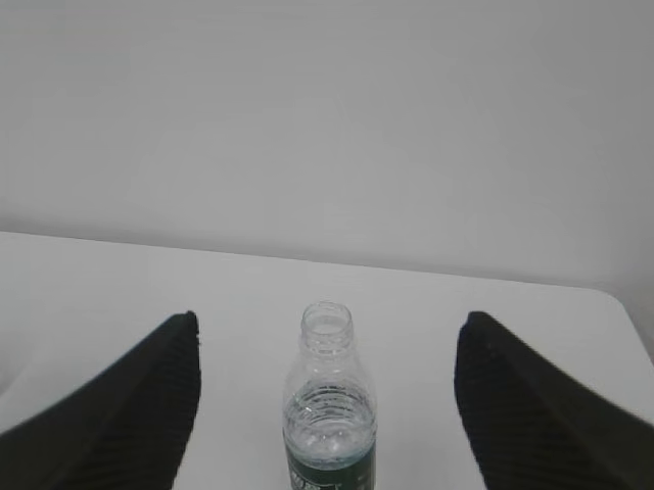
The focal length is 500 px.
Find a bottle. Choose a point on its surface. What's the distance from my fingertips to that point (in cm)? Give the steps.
Where the fingertips would meet: at (324, 331), depth ~ 12.1 cm
Bottle: at (329, 409), depth ~ 29.8 cm
Forward = object depth - fingertip depth = 29.8 - 12.1 = 17.7 cm
Right of the fingertips ~ 0.1 cm
Down from the fingertips ~ 8.3 cm
Straight-line distance = sqrt(forward**2 + right**2 + down**2) = sqrt(17.7**2 + 0.1**2 + 8.3**2) = 19.5 cm
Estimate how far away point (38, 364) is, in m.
0.478
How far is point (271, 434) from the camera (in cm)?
41.4
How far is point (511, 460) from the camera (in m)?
0.090
